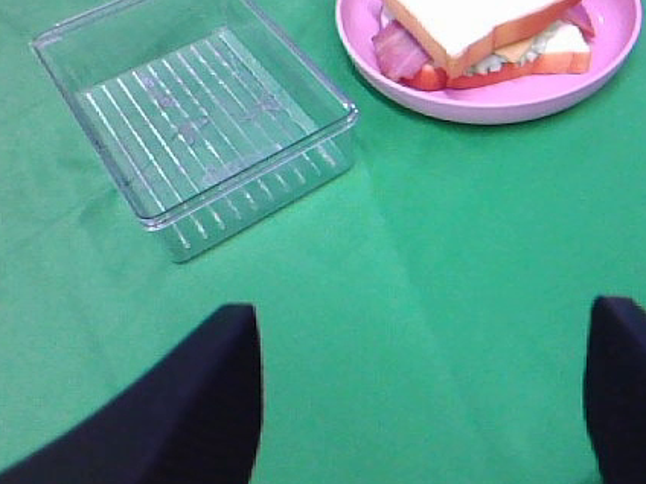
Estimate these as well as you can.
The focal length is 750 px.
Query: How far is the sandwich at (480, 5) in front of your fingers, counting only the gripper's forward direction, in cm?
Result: 38.3 cm
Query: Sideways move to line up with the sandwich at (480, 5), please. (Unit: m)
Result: right: 0.045 m
